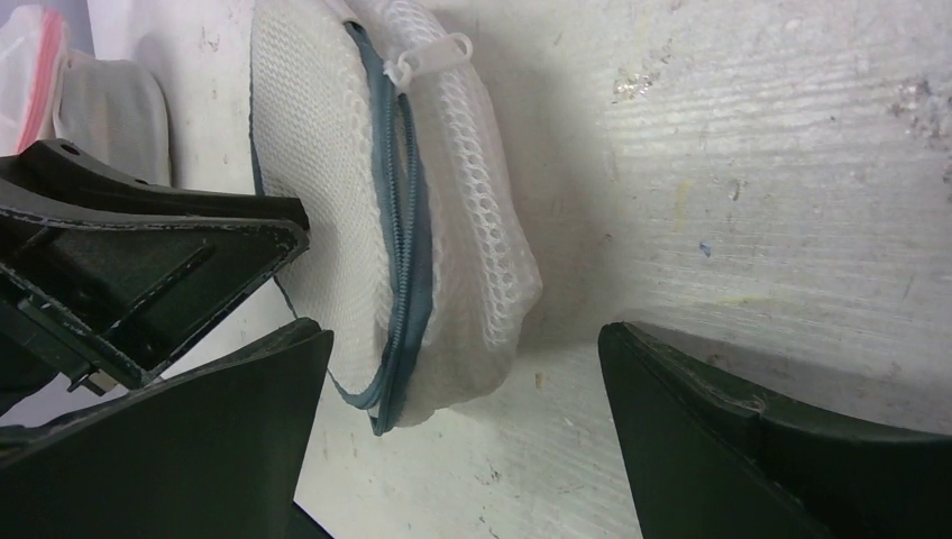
To push the pink zipper @ (51, 38) off the nearer of the photo's left and right edges, which side of it do I poke, left or right?
Right
Scanning the camera image from right to left, does the pink zipper @ (51, 38) show up later than the gripper?
Yes
